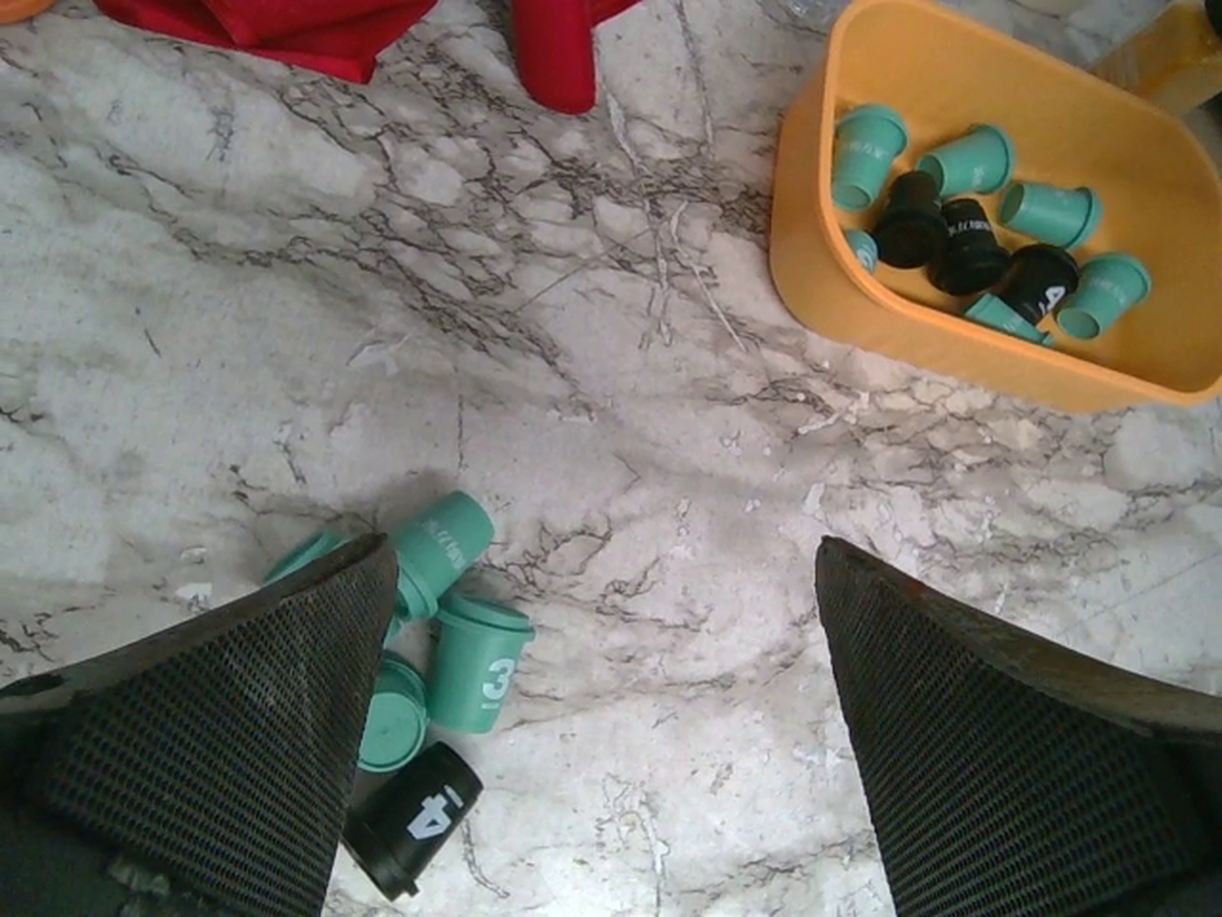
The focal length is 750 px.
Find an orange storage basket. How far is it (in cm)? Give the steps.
Pixel: (909, 56)
Edge pixels: (964, 376), (1064, 63)
Size in the image = sqrt((1064 - 964)^2 + (376 - 63)^2) = 329 px
Physical size ≈ 16.4 cm
Distance from the camera = focal length * physical size / size in the image = 750 * 16.4 / 329 = 37.4 cm
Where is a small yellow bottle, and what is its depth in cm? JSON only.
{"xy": [1169, 65], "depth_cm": 38.7}
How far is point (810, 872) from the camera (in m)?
0.309
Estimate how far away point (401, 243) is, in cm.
30.9
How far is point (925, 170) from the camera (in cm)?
37.9
